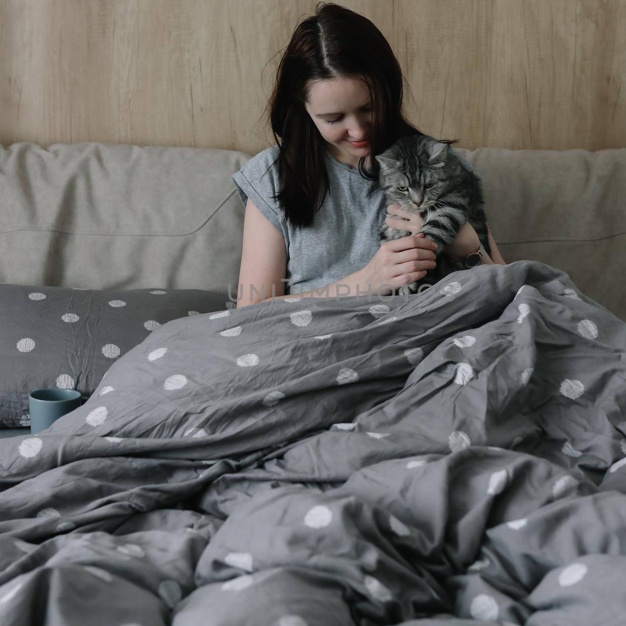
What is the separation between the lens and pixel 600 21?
2123 millimetres

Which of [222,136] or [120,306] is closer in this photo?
[120,306]

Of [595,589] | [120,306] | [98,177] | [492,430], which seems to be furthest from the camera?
[98,177]

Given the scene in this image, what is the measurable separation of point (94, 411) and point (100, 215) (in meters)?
0.83

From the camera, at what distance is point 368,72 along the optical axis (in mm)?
1517

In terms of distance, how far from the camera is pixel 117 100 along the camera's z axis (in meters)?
2.14

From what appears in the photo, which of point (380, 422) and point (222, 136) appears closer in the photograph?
point (380, 422)

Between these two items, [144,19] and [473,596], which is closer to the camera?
[473,596]

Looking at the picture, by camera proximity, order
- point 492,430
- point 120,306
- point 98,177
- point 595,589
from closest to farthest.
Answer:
point 595,589
point 492,430
point 120,306
point 98,177

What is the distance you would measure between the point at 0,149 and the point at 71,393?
87 cm

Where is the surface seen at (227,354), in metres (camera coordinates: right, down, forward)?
(-0.13, 0.06, 1.20)

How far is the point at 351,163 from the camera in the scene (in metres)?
1.72

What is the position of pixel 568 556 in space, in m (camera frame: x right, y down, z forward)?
(0.26, 0.24, 0.77)

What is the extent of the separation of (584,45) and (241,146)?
3.34 feet

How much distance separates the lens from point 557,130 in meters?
2.20

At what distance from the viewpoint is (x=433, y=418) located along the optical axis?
1.06m

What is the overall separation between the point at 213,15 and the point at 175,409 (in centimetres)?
135

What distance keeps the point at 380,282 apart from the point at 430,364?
0.39 metres

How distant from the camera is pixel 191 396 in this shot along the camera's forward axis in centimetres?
114

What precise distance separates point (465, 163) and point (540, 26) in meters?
0.64

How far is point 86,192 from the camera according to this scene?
6.25 ft

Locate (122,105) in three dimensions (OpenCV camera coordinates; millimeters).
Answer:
(-531, -580, 2144)

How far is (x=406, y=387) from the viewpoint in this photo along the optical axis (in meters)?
1.14
